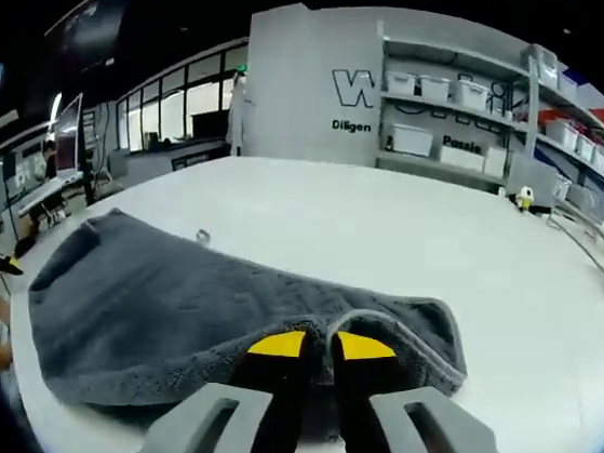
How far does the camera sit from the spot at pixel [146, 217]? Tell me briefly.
Looks like 43.7 cm.
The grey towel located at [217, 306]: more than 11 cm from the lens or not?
yes
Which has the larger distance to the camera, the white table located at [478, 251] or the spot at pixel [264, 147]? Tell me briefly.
Looks like the spot at pixel [264, 147].
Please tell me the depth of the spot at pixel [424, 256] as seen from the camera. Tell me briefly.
It's roughly 31.6 cm from the lens.
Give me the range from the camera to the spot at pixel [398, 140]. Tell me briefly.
Somewhere near 192.6 cm.
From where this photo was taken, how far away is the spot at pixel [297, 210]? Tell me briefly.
Maybe 47.6 cm.
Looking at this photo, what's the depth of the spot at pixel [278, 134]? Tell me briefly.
Roughly 267.6 cm from the viewpoint.
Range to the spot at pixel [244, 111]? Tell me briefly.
Roughly 254.7 cm.
